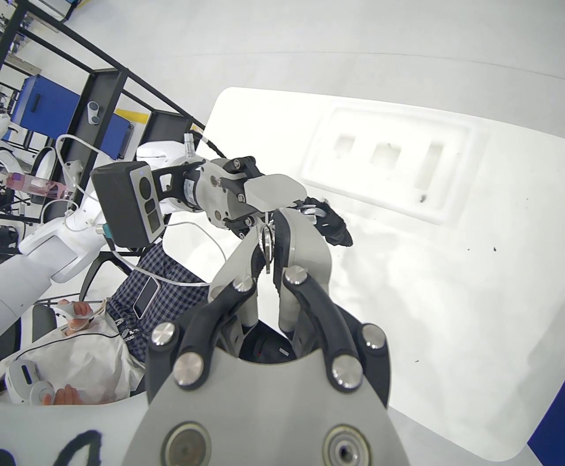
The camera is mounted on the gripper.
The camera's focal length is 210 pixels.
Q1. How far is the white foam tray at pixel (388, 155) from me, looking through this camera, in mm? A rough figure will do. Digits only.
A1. 434

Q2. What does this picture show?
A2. A view from a robot's wrist shows its gripper in front of another robot arm at a white table, with a seated person in checkered clothing and black metal frames off to the left.

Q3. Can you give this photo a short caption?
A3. Robot grippers meet above a white table.

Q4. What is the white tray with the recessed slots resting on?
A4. It is resting on the white tabletop.

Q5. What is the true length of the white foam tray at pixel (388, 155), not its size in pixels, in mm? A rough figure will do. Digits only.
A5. 324

